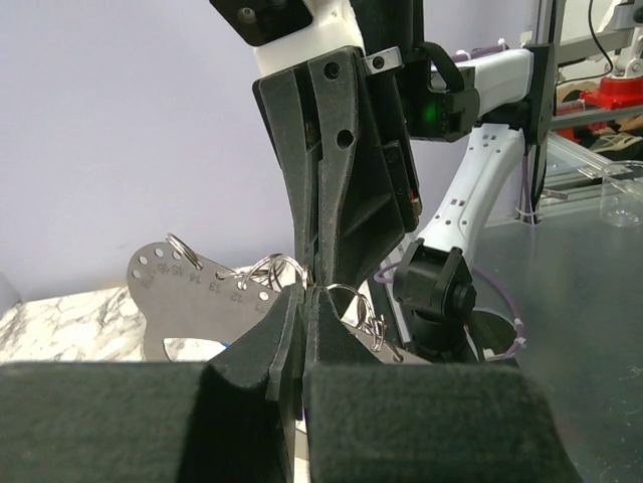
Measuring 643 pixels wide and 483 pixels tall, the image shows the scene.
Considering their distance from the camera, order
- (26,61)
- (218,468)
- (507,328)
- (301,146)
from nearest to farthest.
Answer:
(218,468) < (301,146) < (507,328) < (26,61)

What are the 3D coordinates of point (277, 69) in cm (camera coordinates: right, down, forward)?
(-2.4, -9.0, 20.1)

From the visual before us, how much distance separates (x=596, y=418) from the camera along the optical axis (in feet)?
1.340

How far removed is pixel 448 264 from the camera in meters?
0.434

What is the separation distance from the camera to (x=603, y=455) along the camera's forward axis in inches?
14.86

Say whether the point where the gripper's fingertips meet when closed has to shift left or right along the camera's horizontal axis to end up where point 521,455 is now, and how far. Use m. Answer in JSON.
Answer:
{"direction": "right", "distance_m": 0.022}

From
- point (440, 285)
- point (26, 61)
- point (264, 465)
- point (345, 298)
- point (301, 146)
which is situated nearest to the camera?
point (264, 465)

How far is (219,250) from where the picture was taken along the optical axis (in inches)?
31.13

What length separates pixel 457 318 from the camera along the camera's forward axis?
0.449m

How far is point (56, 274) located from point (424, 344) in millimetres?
740

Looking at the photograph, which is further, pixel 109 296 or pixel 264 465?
pixel 109 296

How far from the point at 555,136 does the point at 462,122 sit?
93.8cm

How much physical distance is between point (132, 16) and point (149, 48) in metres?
0.046

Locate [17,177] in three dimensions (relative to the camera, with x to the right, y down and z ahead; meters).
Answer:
(-0.545, -0.122, 0.690)

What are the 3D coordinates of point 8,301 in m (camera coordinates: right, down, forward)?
(-0.642, 0.111, 0.789)

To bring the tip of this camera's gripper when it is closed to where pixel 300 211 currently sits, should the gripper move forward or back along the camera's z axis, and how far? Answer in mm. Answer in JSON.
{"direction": "forward", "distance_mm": 33}

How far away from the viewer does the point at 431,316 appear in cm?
45.8

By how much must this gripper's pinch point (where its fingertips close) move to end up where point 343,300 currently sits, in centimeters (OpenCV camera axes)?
(1.4, 0.4, 1.8)

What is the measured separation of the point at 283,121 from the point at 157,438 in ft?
0.599

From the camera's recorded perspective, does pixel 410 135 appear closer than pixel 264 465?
No

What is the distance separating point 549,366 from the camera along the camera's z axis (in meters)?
0.469

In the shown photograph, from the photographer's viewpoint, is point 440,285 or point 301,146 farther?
point 440,285

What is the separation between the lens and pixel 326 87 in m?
0.183

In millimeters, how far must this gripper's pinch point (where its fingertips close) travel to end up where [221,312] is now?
45

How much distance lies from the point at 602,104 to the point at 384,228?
1.292 meters

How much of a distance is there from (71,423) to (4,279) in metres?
0.986

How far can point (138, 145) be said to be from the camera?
67.5 centimetres
